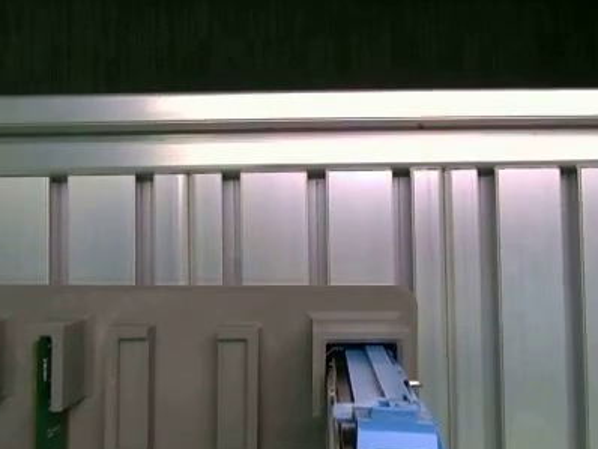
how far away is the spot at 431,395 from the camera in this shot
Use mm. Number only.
272
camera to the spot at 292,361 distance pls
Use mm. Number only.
264
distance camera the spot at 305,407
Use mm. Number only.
263
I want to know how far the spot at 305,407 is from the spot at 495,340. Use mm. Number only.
93
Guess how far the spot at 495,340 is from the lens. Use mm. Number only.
273
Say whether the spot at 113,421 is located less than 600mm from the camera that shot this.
yep
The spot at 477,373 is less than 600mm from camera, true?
yep
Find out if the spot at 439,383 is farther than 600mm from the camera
nope
